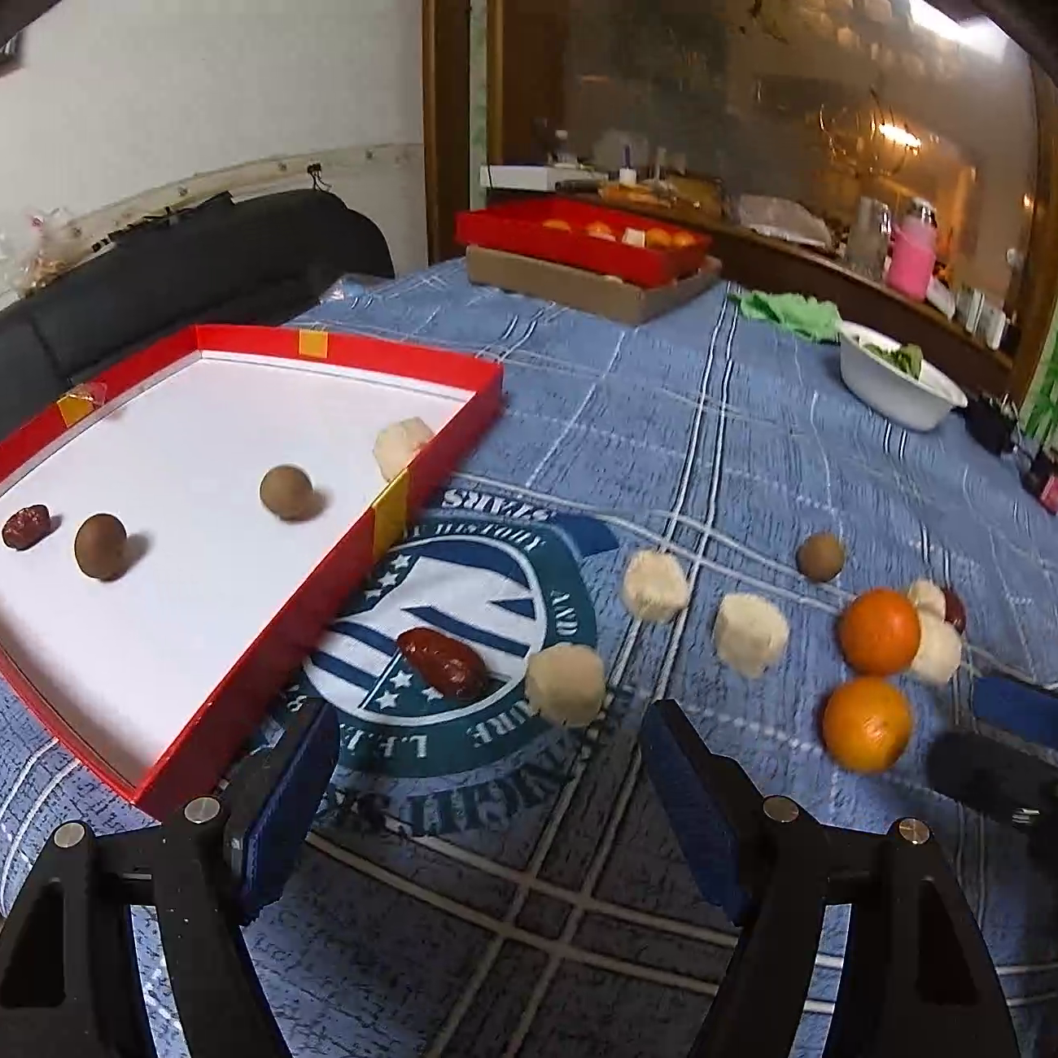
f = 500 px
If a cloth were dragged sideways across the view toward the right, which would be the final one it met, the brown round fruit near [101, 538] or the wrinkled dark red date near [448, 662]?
the wrinkled dark red date
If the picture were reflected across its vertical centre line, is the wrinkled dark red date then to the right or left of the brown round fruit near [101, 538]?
left
